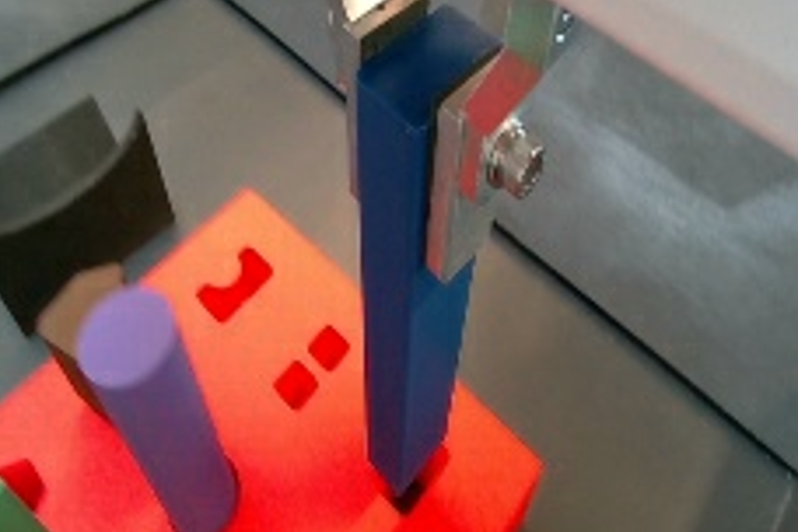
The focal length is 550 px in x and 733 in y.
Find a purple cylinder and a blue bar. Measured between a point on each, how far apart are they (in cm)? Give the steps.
Purple cylinder: pixel (131, 351), depth ≈ 18.2 cm
Blue bar: pixel (411, 320), depth ≈ 15.8 cm
Offset across the image ≈ 9.2 cm
Depth offset = 18.2 − 15.8 = 2.4 cm
Distance = √(offset across the image² + depth offset²) = √(9.2² + 2.4²) = 9.5 cm
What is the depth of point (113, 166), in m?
0.365
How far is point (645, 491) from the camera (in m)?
0.316
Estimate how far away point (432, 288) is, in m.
0.158
